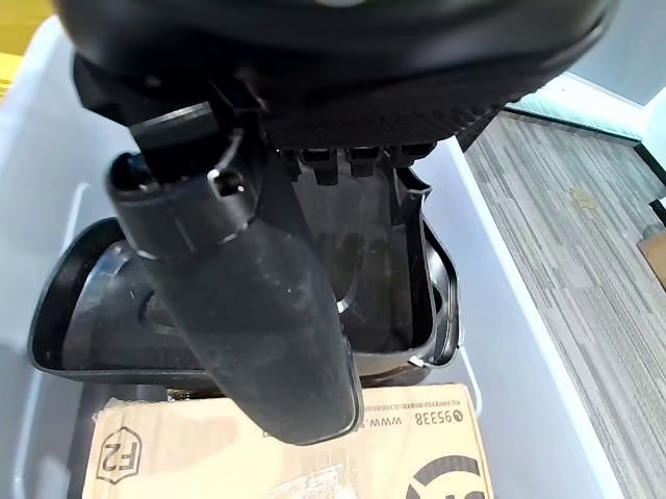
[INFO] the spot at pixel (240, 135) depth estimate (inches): 2.2
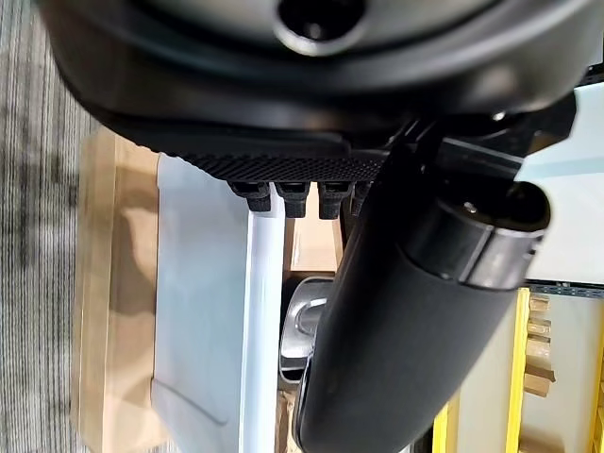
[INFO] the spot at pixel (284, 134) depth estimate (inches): 2.2
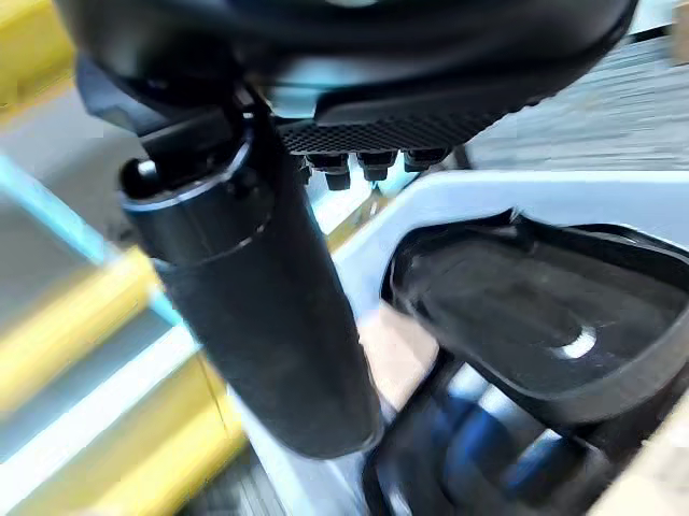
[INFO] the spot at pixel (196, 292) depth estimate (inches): 2.4
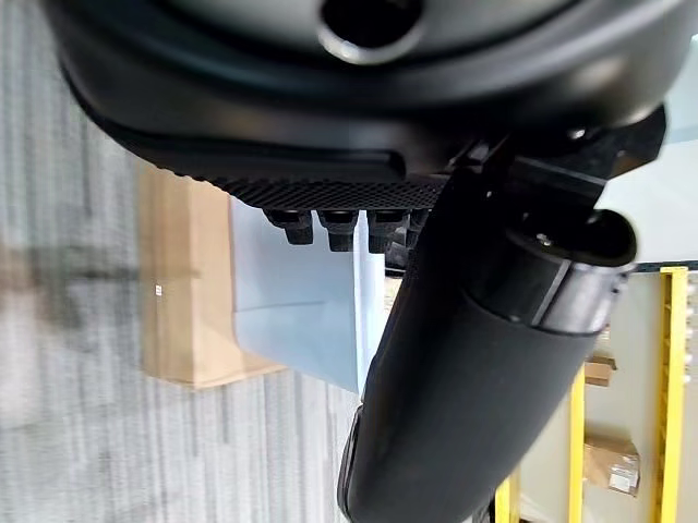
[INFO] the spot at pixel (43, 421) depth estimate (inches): 18.3
